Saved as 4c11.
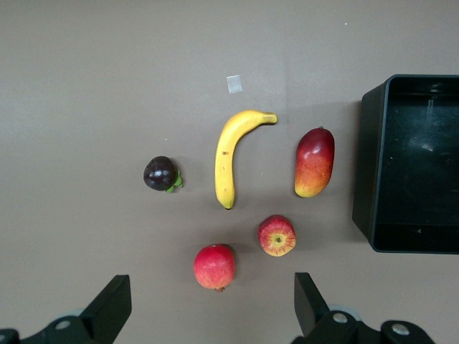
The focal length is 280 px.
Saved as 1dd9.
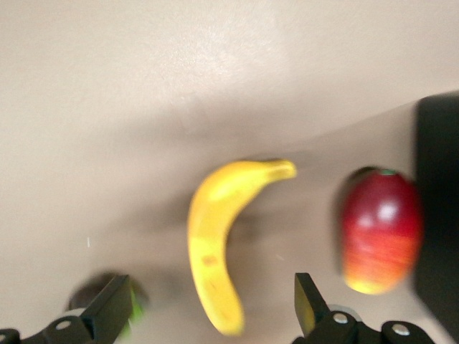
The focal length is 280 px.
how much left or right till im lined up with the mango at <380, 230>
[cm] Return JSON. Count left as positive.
{"left_cm": -13.1}
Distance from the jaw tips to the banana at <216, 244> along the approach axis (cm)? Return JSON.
{"estimate_cm": 7.8}
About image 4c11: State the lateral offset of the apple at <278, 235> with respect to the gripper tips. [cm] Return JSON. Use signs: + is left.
{"left_cm": -8.9}
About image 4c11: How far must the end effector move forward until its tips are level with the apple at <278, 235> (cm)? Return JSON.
{"estimate_cm": 30.7}
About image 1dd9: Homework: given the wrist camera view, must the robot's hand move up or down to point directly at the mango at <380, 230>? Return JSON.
{"estimate": "up"}
